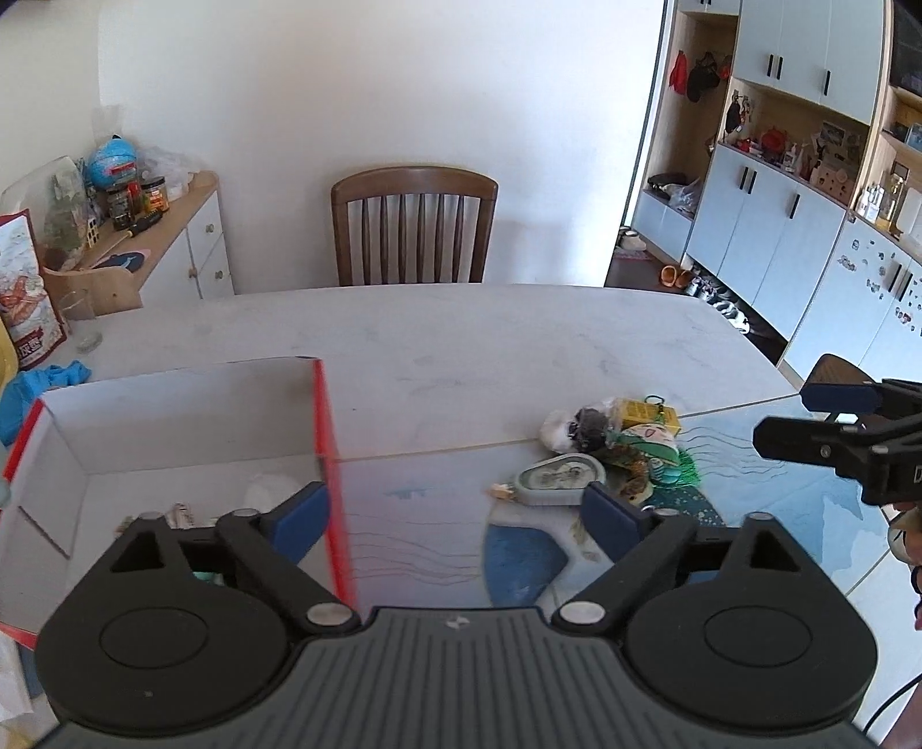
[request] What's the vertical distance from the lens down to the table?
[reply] About 31.7 centimeters
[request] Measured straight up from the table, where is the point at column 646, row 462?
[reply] About 3.5 centimeters
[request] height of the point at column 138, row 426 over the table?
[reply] About 6.0 centimeters
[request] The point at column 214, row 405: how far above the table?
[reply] About 7.4 centimeters
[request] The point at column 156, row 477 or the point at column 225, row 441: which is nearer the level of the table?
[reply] The point at column 156, row 477
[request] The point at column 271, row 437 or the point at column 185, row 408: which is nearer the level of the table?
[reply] The point at column 271, row 437
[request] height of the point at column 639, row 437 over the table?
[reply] About 4.0 centimeters
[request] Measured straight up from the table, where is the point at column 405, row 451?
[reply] About 0.0 centimeters
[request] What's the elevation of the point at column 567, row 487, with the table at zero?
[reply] About 2.4 centimeters
